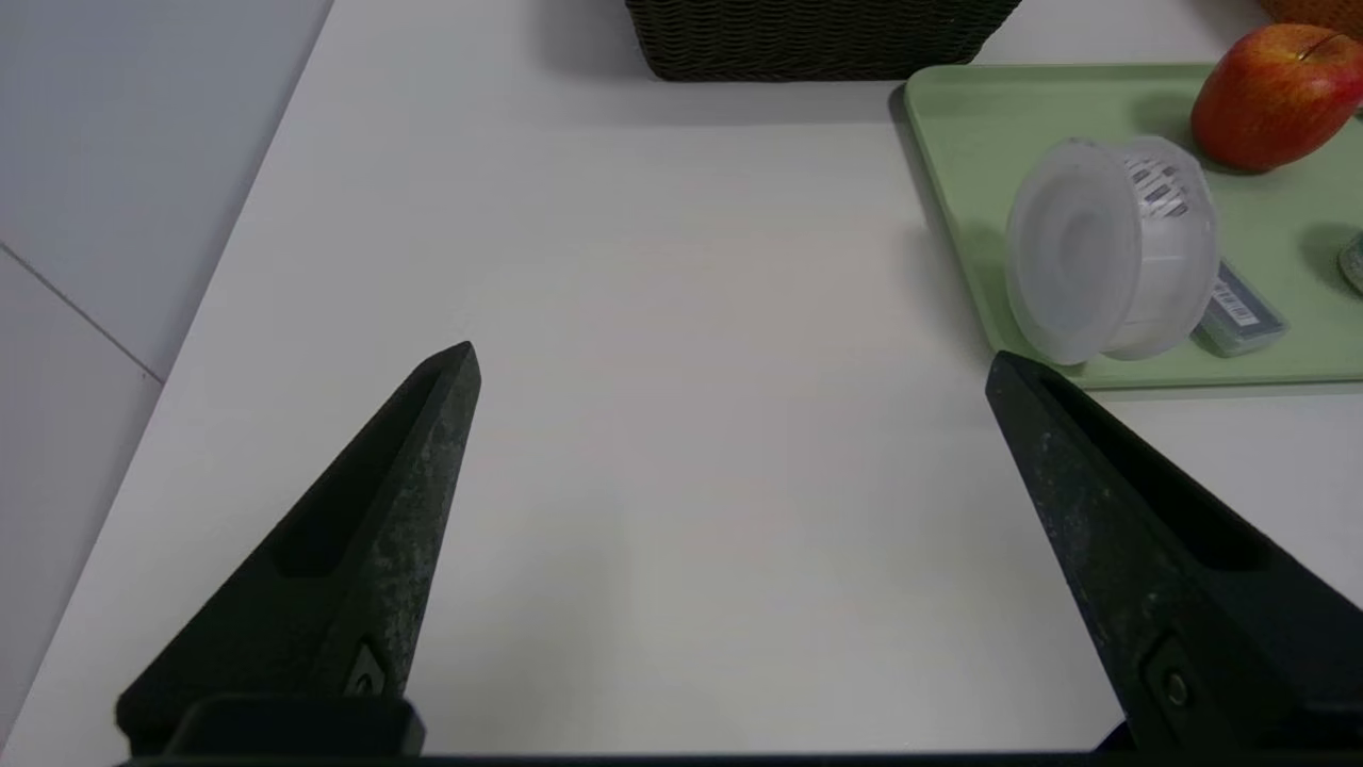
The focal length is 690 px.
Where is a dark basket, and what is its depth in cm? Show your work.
Location: (707, 38)
Endpoints: (639, 40), (984, 40)
Size in the image = 984 - 639 = 345 px
Real size ≈ 23.1 cm
Distance = focal length · real size / size in the image = 690 · 23.1 / 345 = 46.2 cm
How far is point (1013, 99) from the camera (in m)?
0.47
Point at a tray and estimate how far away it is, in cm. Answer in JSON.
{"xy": [991, 113], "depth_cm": 46.5}
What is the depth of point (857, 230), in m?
0.41
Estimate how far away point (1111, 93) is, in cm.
47.9
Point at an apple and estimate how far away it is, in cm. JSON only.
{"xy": [1280, 97], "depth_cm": 39.0}
